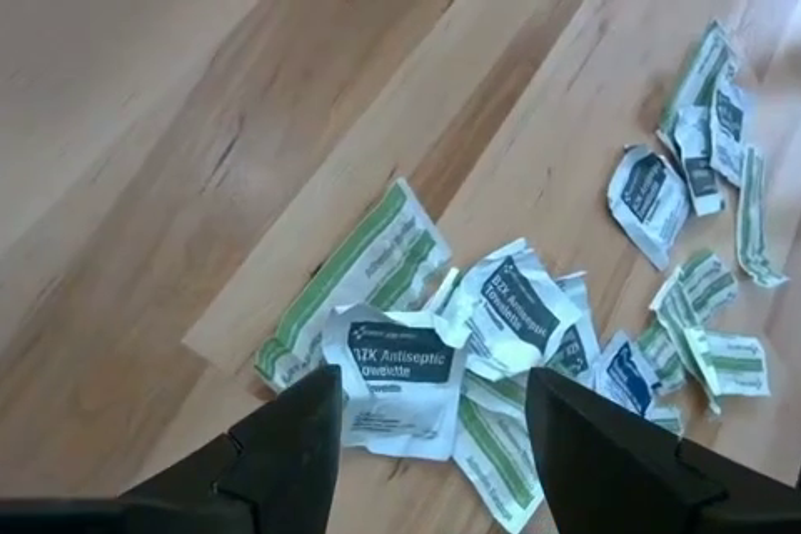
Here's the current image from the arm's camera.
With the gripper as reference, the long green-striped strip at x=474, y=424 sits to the right.
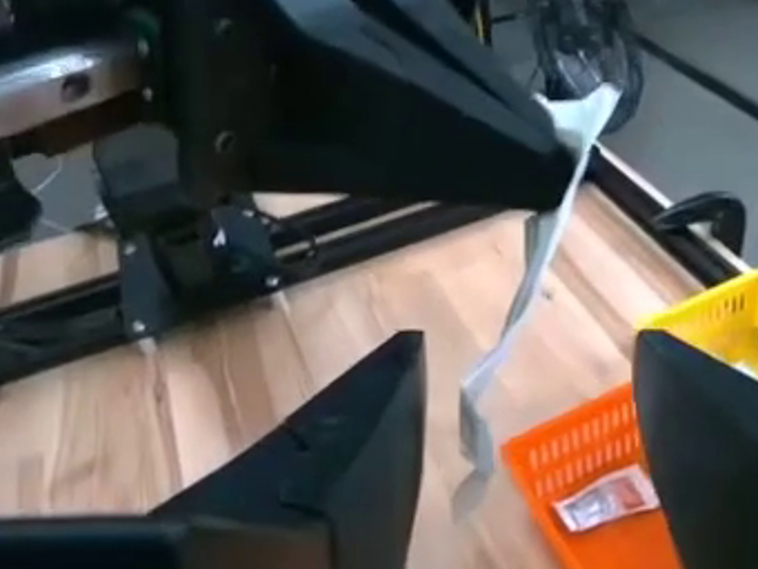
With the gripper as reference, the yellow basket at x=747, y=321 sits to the right.
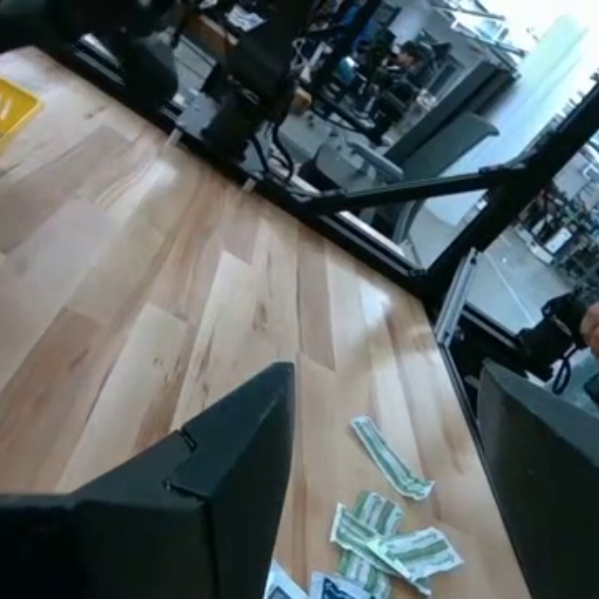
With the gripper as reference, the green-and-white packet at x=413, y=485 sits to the right.
